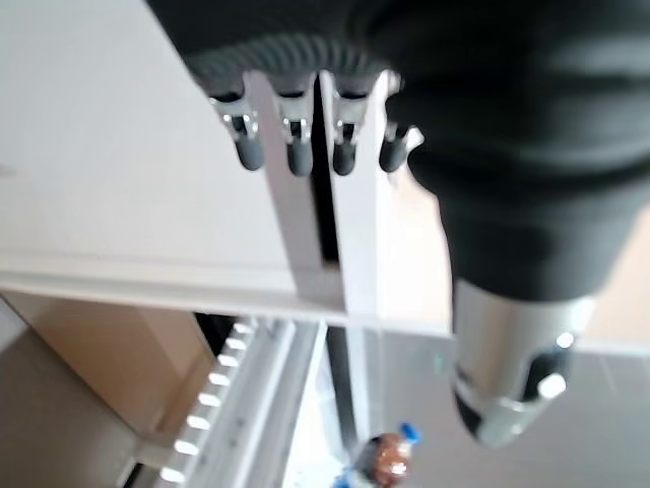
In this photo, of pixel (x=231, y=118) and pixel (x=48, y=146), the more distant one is pixel (x=48, y=146).
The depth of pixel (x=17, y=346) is 1.047 meters.
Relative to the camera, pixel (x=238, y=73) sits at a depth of 0.082 meters.
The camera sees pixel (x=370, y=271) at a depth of 0.386 meters.
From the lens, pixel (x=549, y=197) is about 0.050 meters away.
